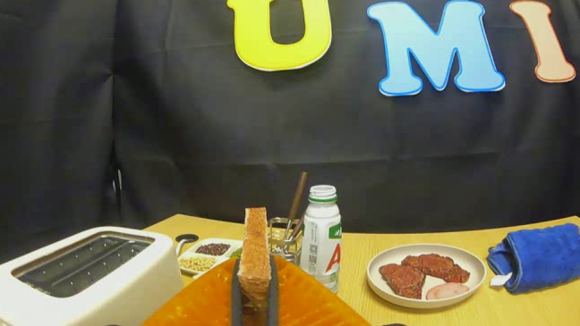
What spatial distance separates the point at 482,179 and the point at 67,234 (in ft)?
4.02

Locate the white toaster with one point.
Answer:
(79, 295)

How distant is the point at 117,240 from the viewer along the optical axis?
27.8 cm

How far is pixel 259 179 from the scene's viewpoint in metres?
0.78

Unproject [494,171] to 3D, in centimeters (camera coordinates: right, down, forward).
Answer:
(56.6, 4.2, 64.1)

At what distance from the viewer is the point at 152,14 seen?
765mm

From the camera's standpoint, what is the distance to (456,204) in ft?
2.22

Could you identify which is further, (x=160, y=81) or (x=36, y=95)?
(x=160, y=81)

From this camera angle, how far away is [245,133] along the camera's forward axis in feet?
2.52

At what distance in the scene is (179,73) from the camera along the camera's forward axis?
78.0cm

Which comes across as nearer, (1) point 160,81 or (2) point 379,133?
(2) point 379,133

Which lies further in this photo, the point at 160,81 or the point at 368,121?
the point at 160,81

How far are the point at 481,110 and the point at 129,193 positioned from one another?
1124 mm

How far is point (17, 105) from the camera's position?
0.49 metres

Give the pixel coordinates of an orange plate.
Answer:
(311, 312)

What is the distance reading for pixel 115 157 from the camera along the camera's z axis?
0.87 metres

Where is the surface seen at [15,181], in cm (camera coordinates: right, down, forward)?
(-73.1, 8.6, 50.9)

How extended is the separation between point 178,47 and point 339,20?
0.49 metres

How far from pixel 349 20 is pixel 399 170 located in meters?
0.47
